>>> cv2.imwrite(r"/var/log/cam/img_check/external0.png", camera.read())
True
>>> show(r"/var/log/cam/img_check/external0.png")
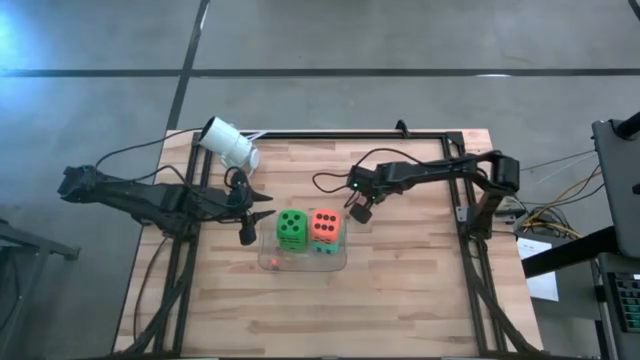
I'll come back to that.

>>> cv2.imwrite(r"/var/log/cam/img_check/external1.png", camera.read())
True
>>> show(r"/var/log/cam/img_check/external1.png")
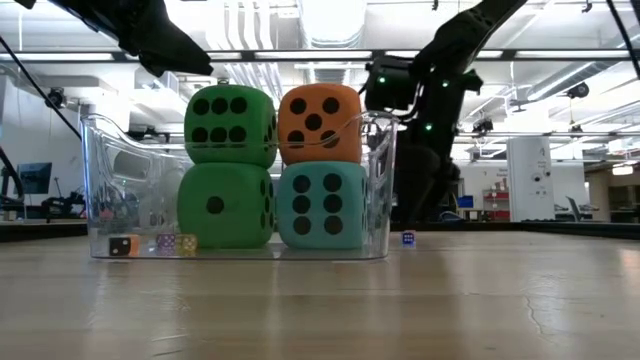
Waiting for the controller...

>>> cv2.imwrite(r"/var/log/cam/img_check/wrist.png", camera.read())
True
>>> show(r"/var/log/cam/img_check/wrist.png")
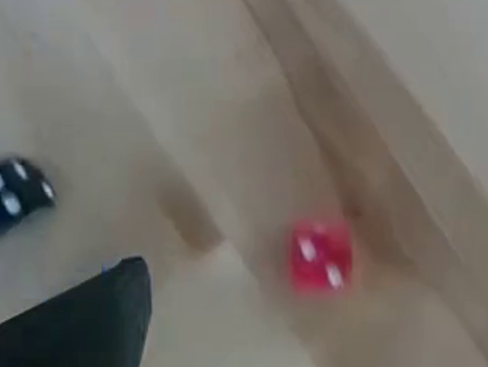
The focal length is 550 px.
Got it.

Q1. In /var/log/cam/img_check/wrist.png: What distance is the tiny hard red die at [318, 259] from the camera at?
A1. 12.8 cm

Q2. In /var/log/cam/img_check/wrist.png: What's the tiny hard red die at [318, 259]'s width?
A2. 1.5 cm

